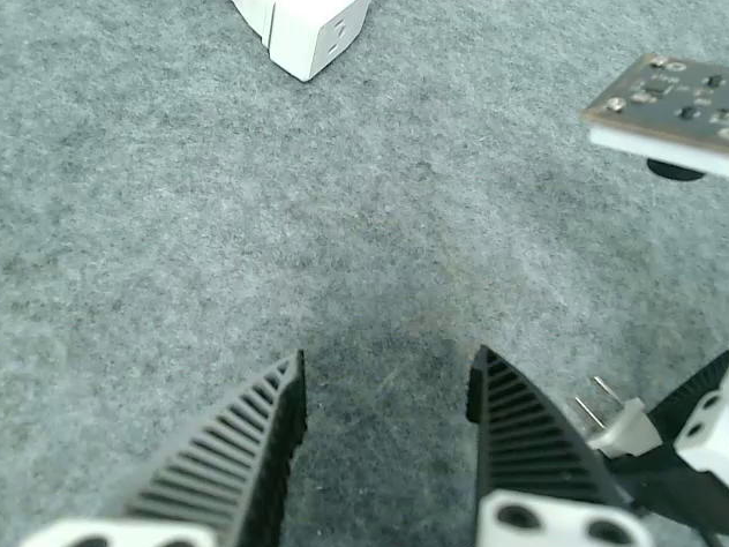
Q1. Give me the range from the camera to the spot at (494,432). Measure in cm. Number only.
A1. 9.4

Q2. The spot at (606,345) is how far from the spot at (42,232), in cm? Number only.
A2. 19.6

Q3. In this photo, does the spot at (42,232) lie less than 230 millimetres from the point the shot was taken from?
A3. Yes.

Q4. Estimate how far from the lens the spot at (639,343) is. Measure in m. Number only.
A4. 0.205

